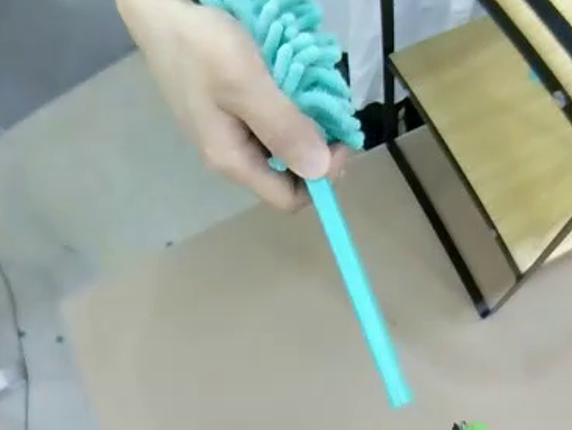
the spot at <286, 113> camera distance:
25.1 cm.
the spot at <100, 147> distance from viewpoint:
174.8 cm.
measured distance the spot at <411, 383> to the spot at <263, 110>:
35.1 cm.
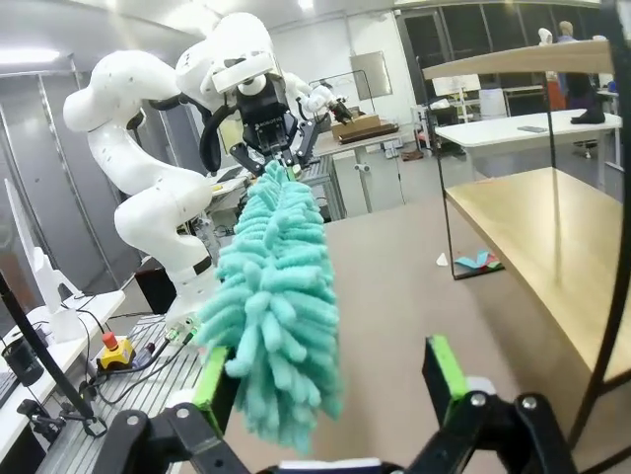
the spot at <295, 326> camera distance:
14.7 cm.
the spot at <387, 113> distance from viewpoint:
543.4 cm.
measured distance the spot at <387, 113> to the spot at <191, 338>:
541.0 cm.
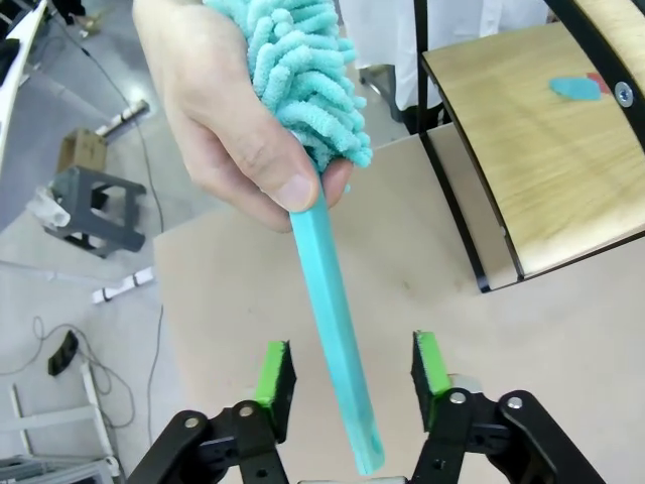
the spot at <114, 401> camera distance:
145.4 cm.
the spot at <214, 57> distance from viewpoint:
11.5 cm.
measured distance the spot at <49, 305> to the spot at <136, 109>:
124.3 cm.
